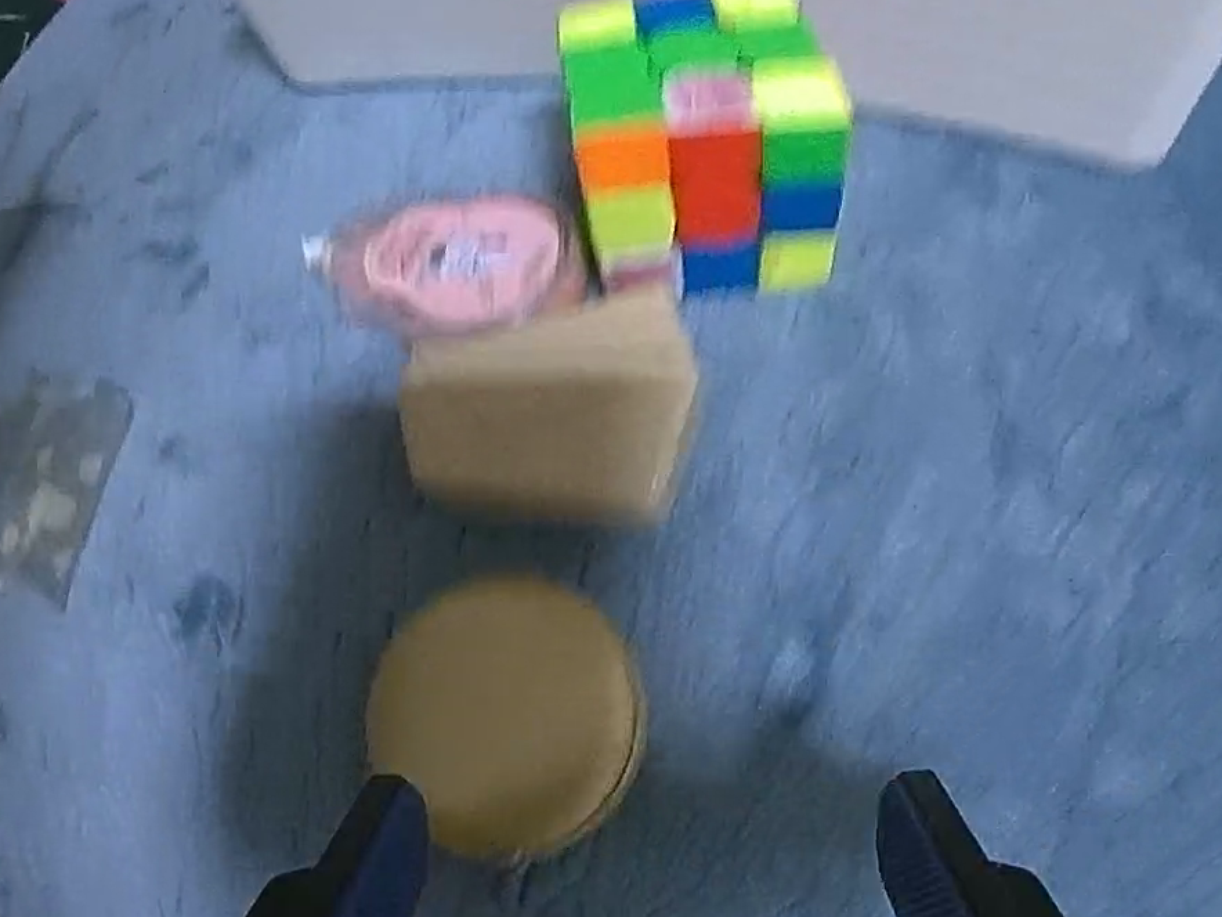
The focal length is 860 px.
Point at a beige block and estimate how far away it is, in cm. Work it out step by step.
Location: (561, 417)
Opposite edges: (400, 407), (693, 407)
Size in the image = 693 - 400 = 293 px
True size ≈ 5.7 cm
Depth = focal length * true size / size in the image = 860 * 5.7 / 293 = 16.7 cm
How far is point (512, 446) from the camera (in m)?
0.158
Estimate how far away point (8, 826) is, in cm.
16.5
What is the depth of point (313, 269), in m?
0.209
